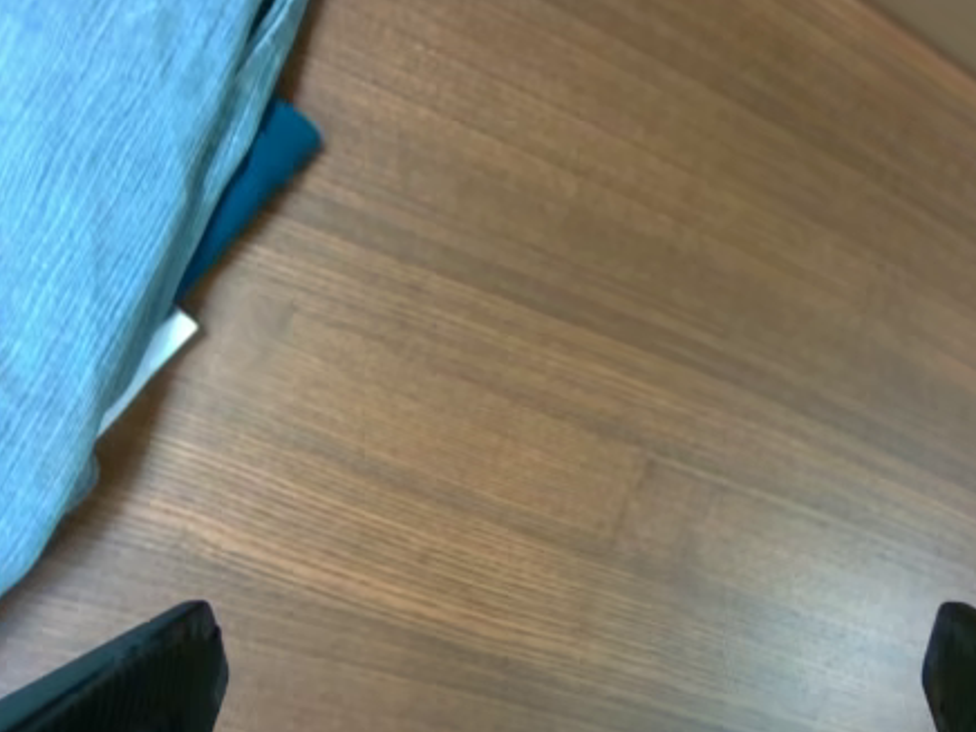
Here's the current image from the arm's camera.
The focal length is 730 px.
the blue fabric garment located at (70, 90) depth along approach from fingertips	7.5 inches
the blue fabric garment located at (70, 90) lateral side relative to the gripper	Left
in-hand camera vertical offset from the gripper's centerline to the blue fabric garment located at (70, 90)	Up by 2.1 inches
